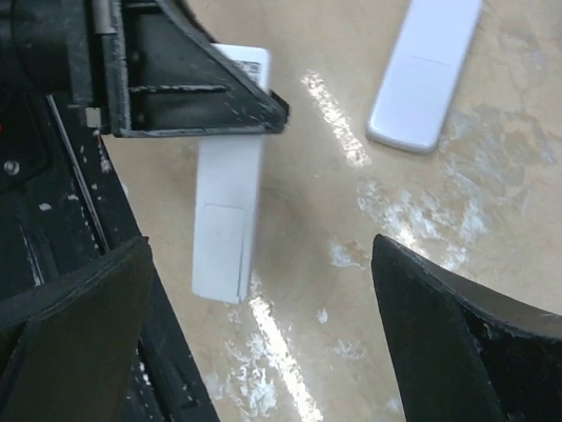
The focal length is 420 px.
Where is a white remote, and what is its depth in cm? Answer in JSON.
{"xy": [406, 120], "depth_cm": 31.0}
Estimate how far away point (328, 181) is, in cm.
33.2
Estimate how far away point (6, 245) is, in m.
0.38
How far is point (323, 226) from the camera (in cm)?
32.6
